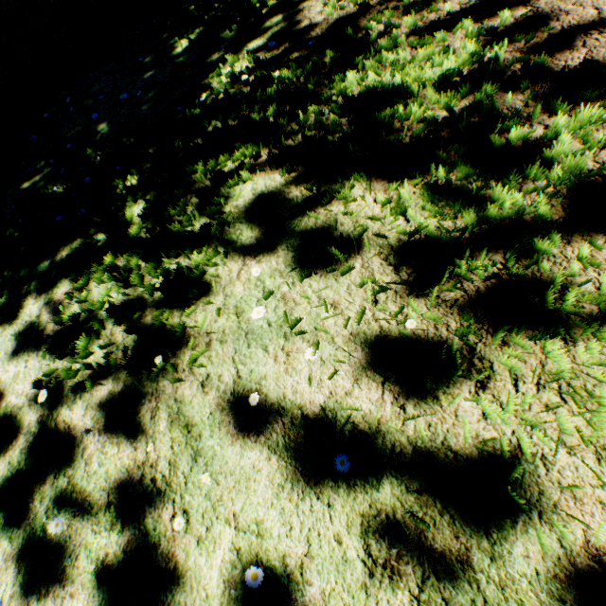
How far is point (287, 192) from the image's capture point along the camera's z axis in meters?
2.24

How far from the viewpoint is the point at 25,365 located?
2.40 m

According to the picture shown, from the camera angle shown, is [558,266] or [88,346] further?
[88,346]

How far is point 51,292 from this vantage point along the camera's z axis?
2715mm

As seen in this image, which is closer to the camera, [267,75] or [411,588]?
[411,588]

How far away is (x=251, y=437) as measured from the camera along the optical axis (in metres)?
1.60

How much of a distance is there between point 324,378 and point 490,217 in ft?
4.22

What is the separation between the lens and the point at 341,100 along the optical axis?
92.8 inches

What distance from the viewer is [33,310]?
2.69 meters

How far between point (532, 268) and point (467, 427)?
0.85m

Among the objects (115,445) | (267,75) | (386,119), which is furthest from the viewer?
(267,75)

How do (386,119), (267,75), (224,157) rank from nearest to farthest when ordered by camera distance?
(386,119) < (224,157) < (267,75)

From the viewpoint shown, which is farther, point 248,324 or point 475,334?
point 248,324

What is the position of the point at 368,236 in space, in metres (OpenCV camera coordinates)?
(0.41, -0.41, 1.88)

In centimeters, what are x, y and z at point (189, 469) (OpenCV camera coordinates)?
(-61, 90, 164)

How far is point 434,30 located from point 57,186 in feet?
13.9

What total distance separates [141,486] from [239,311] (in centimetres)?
110

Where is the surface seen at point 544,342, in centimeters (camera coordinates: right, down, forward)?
(108, 18, 136)

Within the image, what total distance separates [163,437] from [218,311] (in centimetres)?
80

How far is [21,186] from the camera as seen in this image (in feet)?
13.1

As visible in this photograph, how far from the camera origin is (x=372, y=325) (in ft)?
5.41

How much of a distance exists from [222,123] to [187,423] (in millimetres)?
2651

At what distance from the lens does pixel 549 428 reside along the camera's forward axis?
1279 millimetres
